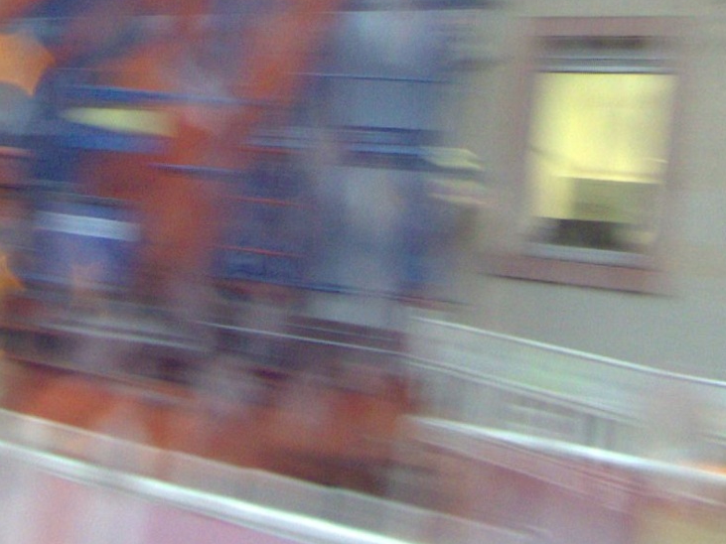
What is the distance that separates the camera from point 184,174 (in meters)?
5.16

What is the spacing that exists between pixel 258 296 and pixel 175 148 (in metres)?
5.40

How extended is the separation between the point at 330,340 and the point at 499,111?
2.83m

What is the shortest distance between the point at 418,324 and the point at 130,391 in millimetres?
3700

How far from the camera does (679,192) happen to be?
351 inches

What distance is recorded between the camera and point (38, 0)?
507 centimetres

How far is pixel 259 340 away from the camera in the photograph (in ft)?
34.2

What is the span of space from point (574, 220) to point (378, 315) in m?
3.34

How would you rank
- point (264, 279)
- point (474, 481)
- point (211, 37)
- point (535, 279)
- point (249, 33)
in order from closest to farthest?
point (249, 33), point (211, 37), point (474, 481), point (264, 279), point (535, 279)

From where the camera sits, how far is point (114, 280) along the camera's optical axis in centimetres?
473

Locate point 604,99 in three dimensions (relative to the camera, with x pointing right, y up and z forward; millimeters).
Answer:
(3287, 2300, 14207)

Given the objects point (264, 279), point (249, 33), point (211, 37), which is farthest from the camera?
point (264, 279)

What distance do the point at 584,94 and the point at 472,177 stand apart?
5228mm

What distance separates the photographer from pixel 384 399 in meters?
5.80

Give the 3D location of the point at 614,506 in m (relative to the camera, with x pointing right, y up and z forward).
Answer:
(1.59, -1.46, 6.59)

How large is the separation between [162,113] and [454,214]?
15.9ft

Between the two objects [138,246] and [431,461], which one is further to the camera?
[431,461]

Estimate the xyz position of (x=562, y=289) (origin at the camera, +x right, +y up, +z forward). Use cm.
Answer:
(177, -15, 922)

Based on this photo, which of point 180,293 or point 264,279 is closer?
point 180,293

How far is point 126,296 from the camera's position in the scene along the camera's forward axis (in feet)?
16.2

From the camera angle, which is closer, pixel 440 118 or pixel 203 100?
pixel 203 100

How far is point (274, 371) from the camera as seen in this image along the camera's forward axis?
404 inches

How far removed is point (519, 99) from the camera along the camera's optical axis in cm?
944
